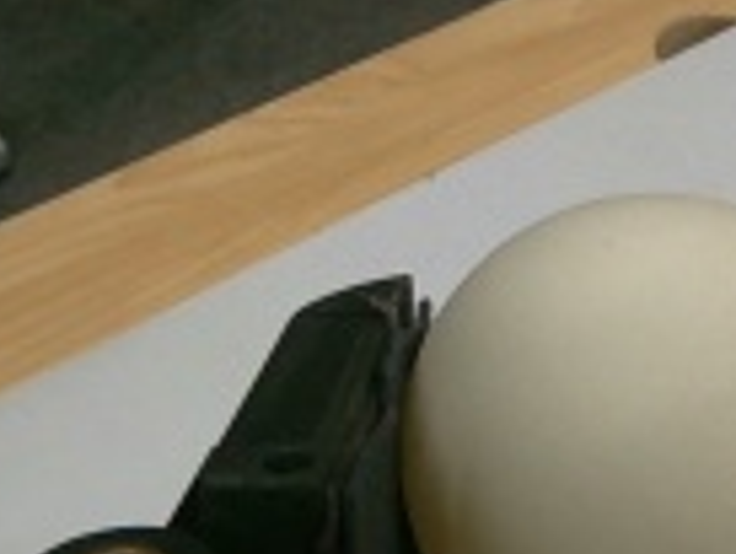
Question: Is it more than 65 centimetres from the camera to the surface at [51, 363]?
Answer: no

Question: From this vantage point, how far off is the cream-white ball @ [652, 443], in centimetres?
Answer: It's about 8.1 centimetres away.

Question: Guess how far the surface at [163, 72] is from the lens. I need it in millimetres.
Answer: The surface at [163, 72] sits about 1547 millimetres away.

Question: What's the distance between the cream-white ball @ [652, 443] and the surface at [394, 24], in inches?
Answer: They're about 60.3 inches apart.

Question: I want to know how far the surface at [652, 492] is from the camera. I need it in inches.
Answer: 3.2 inches from the camera.

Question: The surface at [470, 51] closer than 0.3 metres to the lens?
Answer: no

